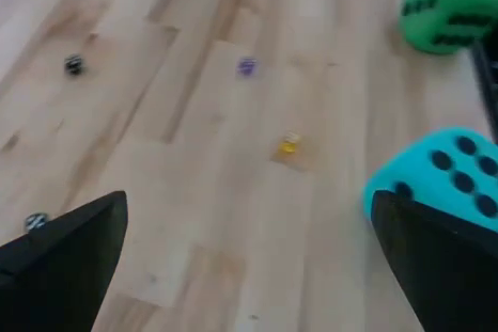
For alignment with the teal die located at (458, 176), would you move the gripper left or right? Right
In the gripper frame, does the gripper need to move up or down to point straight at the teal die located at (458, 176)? Down
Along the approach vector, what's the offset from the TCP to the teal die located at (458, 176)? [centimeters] 11.2 cm
